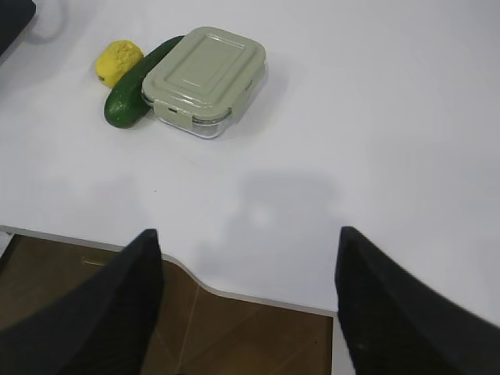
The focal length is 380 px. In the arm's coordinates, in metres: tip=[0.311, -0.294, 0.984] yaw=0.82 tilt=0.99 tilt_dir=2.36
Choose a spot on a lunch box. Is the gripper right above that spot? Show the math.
Lunch box: at (205, 77)
Spot straight below the gripper: (233, 353)
Offset right in the image ≈ -0.033 m
Offset up in the image ≈ 0.264 m
Image right, in the arm's axes = (cos(yaw), sin(yaw)) = (cos(0.82), sin(0.82)) = (0.682, 0.731)
Image up, in the arm's axes = (-sin(yaw), cos(yaw)) = (-0.731, 0.682)
Move = offset right × image right + offset up × image up = -0.033 × (0.682, 0.731) + 0.264 × (-0.731, 0.682) = (-0.215, 0.156) m
New position = tip + move = (0.311, -0.294) + (-0.215, 0.156) = (0.096, -0.138) m
Distance to move = √((-0.215)² + 0.156²) = 0.266 m
Lined up (within 0.02 m)? 0.266 ≥ 0.02, so no
